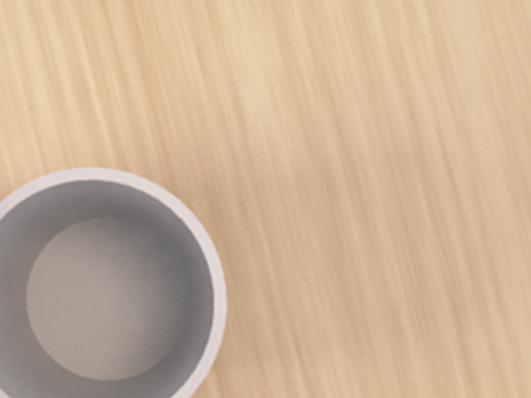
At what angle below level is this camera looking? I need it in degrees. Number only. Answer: 84
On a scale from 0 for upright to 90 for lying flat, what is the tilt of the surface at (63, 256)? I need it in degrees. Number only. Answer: 90
